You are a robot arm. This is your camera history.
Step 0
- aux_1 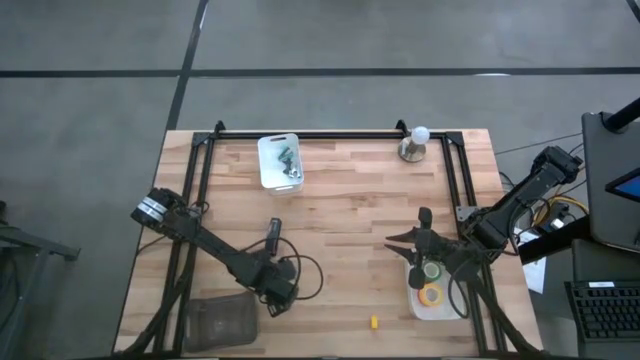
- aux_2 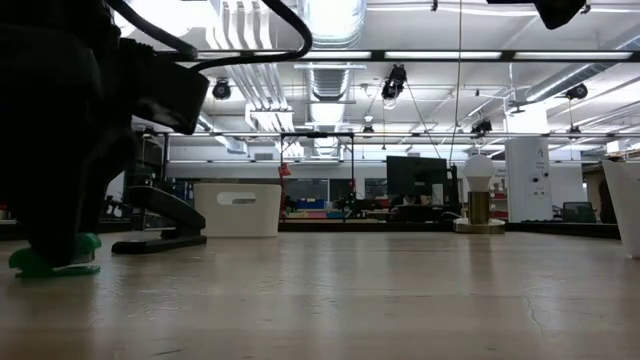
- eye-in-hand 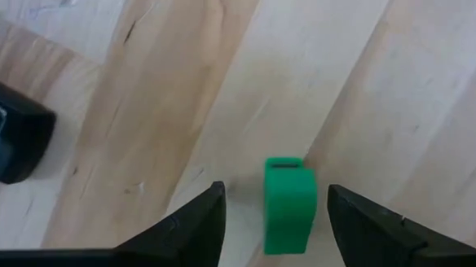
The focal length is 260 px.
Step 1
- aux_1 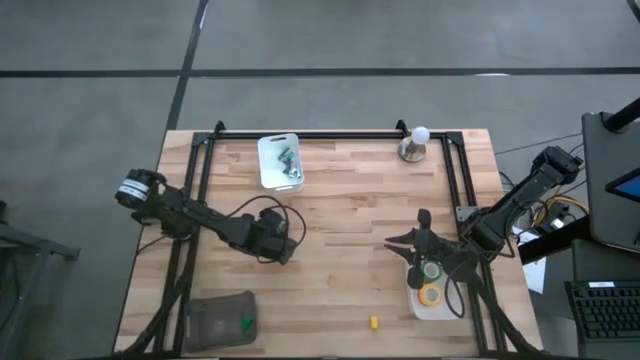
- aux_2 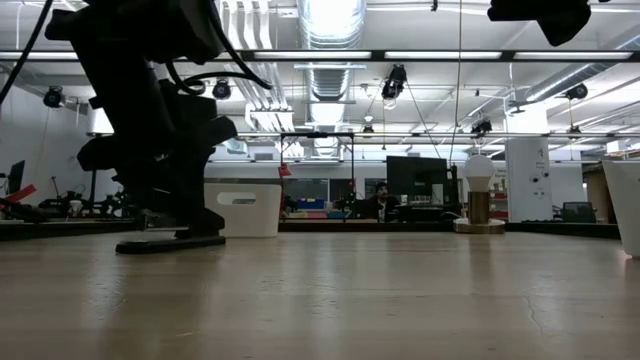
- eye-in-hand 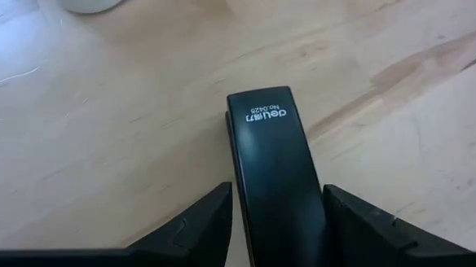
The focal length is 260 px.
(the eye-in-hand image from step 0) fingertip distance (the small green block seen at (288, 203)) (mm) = 11
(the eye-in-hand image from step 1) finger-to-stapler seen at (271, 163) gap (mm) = 16
